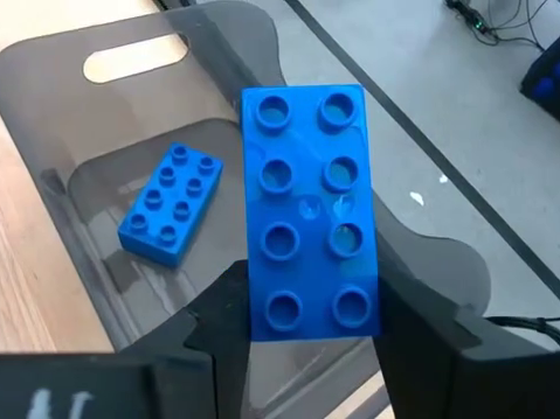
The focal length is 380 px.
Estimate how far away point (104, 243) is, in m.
0.202
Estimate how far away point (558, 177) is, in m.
1.601
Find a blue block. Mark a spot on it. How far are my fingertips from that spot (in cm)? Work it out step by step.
Where the fingertips would meet: at (304, 276), depth ≈ 10.9 cm
Blue block: at (308, 184), depth ≈ 9.5 cm
Forward = object depth − fingertip depth = 9.5 − 10.9 = -1.4 cm
Right of the fingertips ≈ -0.1 cm
Down from the fingertips ≈ -2.5 cm
Distance = √(forward² + right² + down²) = √((-1.4)² + (-0.1)² + (-2.5)²) = 2.9 cm
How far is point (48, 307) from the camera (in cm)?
18.3
